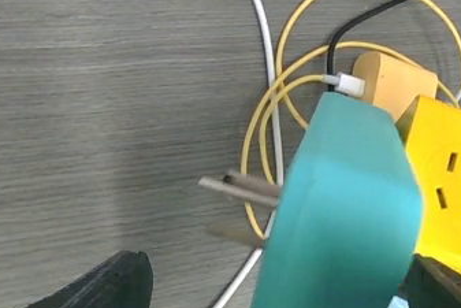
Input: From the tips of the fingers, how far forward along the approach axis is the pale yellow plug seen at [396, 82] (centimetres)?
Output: 15.4 centimetres
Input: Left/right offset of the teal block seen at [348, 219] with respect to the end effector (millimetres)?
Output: right: 17 millimetres
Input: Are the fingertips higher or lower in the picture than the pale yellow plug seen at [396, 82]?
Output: lower
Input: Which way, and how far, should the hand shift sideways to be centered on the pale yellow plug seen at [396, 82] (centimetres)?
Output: right: 6.3 centimetres
